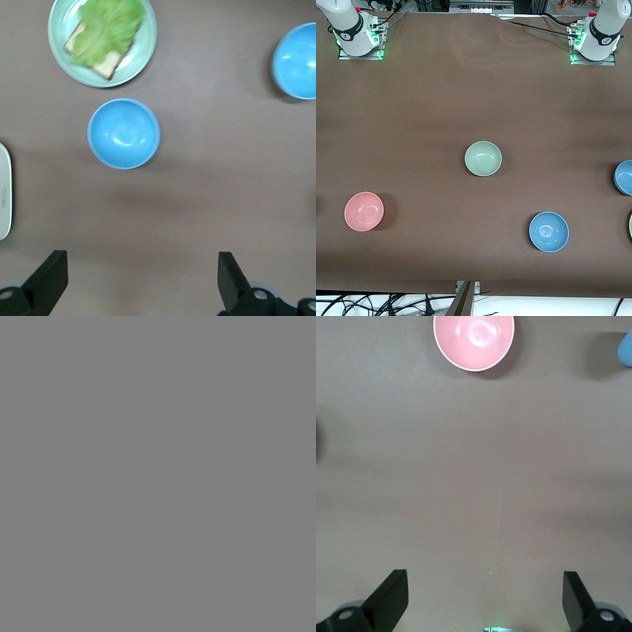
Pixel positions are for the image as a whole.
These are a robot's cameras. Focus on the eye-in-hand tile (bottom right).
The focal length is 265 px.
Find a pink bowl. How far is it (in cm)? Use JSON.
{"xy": [474, 339], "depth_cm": 47.6}
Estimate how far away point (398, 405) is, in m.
0.53
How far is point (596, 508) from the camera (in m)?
0.56
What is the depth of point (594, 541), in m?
0.58
